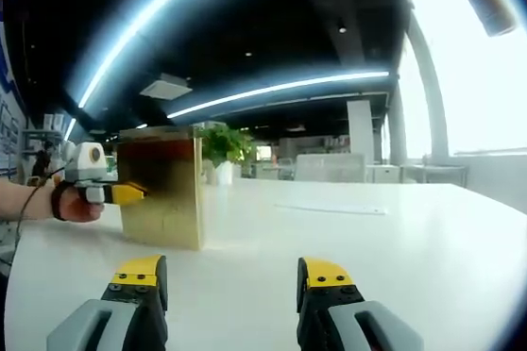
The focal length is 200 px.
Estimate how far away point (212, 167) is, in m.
1.007
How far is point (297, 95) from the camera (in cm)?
453.3
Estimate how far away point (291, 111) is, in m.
5.181
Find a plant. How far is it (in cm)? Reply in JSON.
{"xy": [224, 143], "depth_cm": 94.0}
